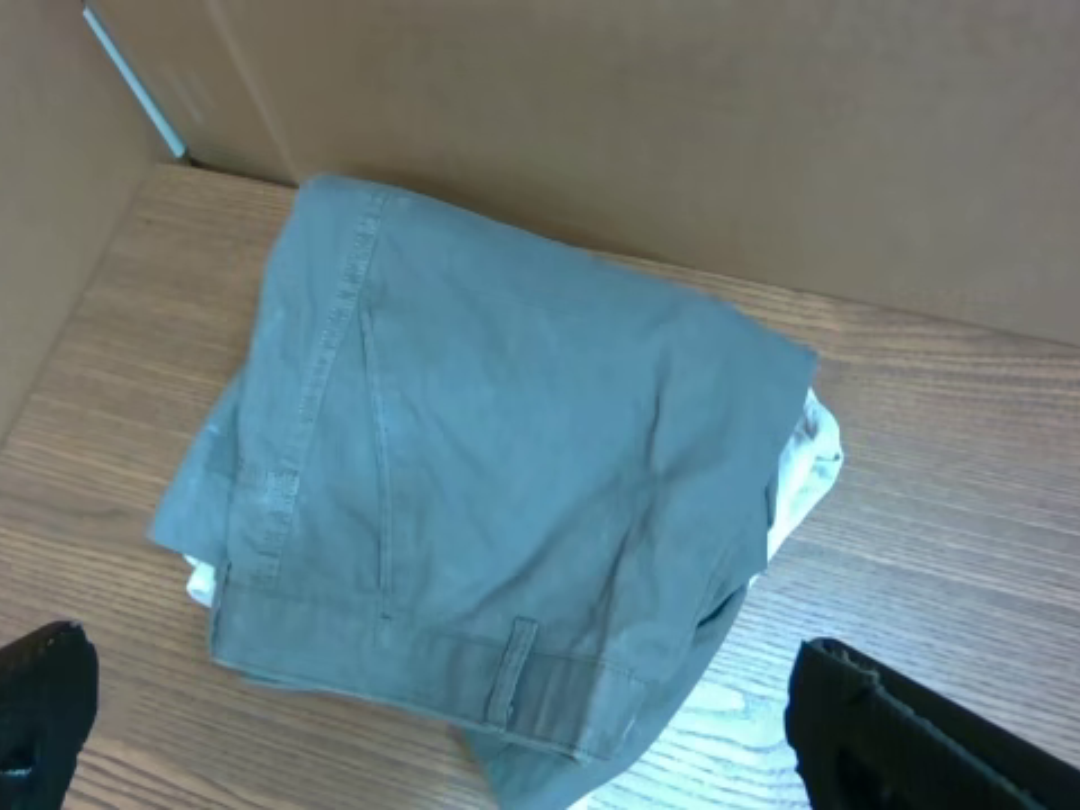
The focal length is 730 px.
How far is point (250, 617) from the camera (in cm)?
34.9
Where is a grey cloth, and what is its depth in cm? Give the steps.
Pixel: (505, 415)
Endpoints: (387, 702), (586, 254)
Apparent size = √((586 − 387)² + (702 − 254)²) = 490 px
Real size ≈ 24.1 cm
Depth = focal length × real size ÷ apparent size = 730 × 24.1 ÷ 490 = 35.9 cm
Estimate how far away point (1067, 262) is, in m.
0.378
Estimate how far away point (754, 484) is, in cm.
33.5
